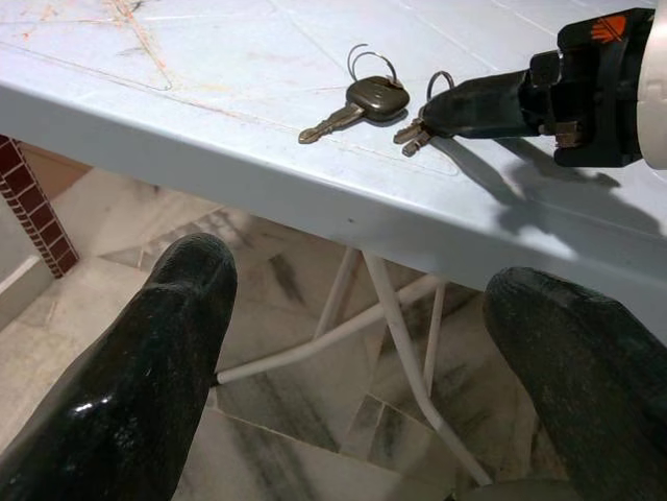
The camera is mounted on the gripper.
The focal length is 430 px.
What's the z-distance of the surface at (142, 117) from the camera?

23.2 centimetres.

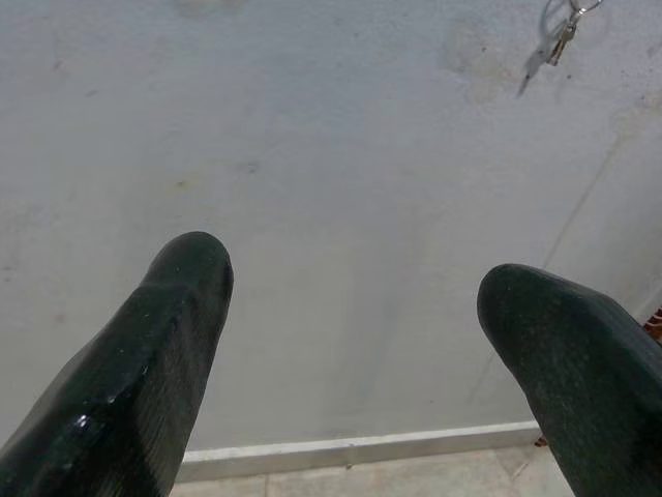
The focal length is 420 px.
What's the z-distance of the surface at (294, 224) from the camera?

51.6 centimetres.

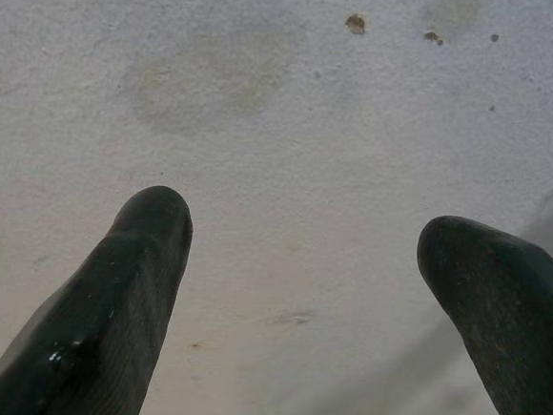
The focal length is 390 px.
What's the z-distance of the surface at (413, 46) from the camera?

16.9 centimetres.

